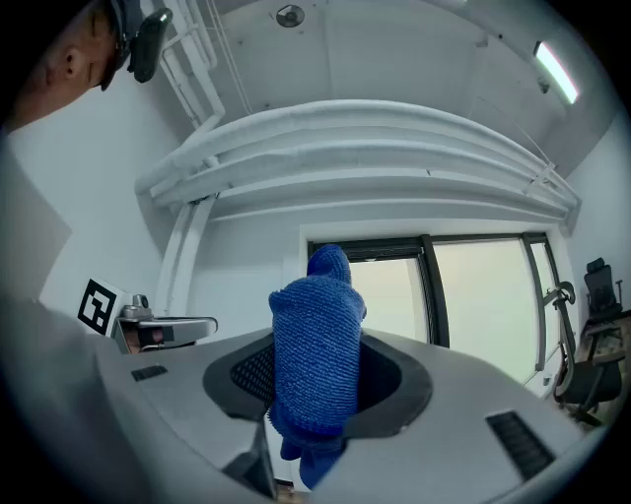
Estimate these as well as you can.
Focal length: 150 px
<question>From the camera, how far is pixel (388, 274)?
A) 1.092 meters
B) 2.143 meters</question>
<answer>A)</answer>
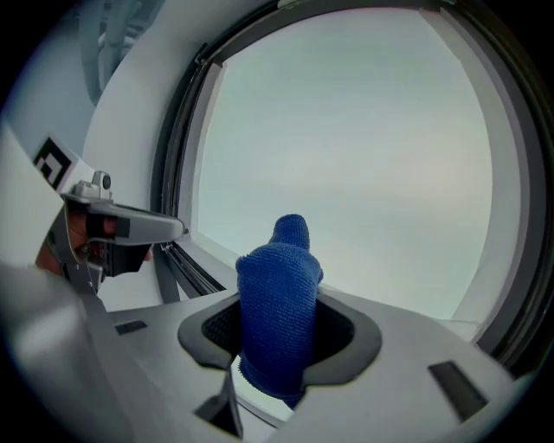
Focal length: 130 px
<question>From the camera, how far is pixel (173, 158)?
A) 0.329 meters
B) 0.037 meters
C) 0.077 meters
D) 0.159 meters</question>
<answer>A)</answer>
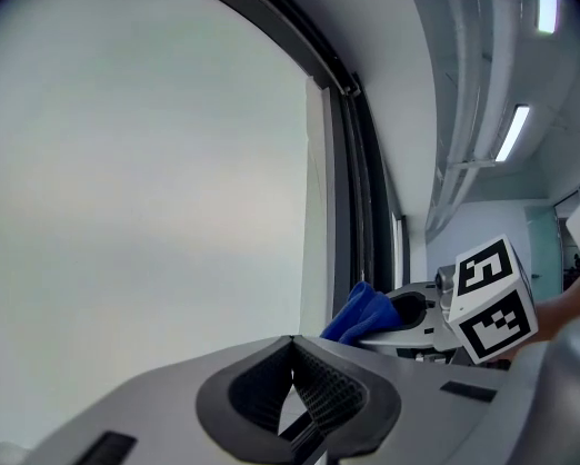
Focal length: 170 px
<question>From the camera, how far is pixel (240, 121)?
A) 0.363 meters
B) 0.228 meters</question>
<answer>B)</answer>
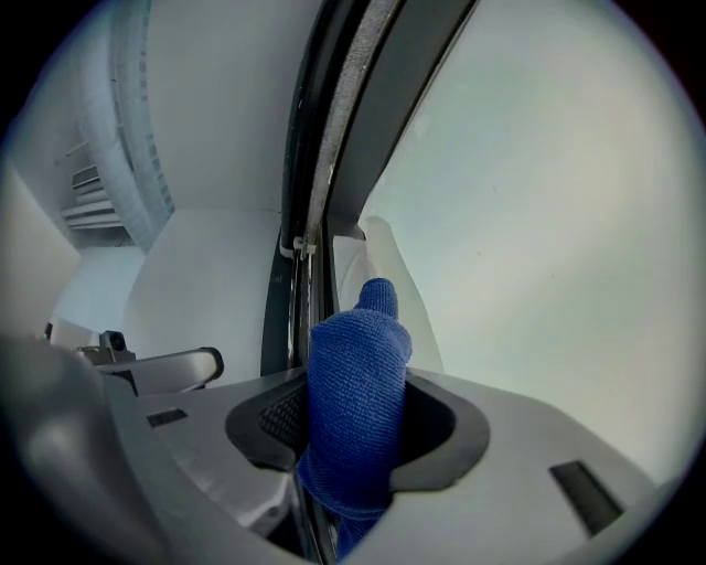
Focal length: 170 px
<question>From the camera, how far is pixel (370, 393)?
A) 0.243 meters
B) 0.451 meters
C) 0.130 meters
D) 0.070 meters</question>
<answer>D)</answer>
